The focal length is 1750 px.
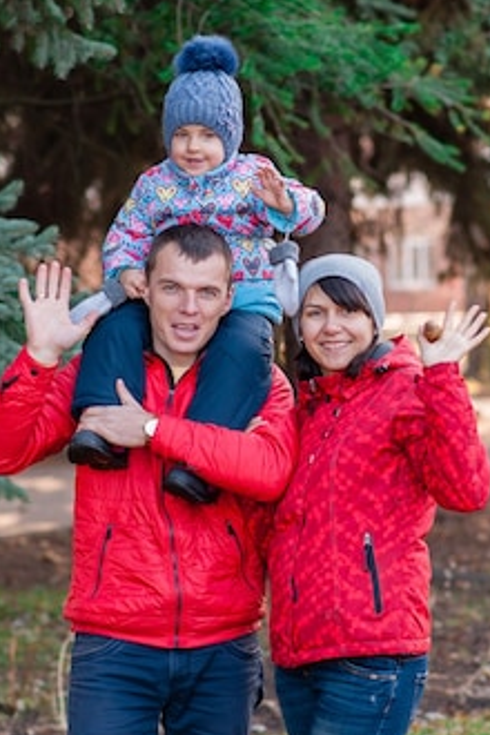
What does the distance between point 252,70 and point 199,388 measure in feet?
12.5

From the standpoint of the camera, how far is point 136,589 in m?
3.98

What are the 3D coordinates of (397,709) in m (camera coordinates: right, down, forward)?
(0.35, 0.77, 3.93)

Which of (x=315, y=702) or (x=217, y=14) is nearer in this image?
(x=315, y=702)

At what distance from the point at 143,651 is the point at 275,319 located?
2.90ft

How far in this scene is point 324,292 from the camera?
406 cm

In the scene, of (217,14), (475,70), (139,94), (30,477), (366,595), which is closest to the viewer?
(366,595)

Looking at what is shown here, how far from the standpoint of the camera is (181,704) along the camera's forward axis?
406 cm

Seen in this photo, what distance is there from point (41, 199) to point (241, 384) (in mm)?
8438

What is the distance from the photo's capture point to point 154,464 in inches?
159

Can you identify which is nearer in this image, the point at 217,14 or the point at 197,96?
the point at 197,96

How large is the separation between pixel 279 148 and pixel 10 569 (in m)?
5.30

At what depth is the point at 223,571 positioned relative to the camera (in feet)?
13.2

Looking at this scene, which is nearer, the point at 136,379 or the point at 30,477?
the point at 136,379

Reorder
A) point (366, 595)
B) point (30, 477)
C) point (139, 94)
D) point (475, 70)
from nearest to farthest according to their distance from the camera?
point (366, 595) → point (139, 94) → point (475, 70) → point (30, 477)

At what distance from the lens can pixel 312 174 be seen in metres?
9.59

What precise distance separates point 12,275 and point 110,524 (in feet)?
7.33

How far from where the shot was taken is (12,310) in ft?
19.6

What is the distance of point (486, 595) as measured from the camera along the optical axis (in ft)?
36.1

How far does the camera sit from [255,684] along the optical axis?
13.6ft

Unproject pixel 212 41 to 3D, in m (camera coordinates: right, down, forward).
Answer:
(-0.09, -0.88, 4.76)

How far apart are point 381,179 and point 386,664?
9870 mm

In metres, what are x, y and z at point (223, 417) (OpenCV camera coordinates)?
(-0.05, 0.12, 4.02)
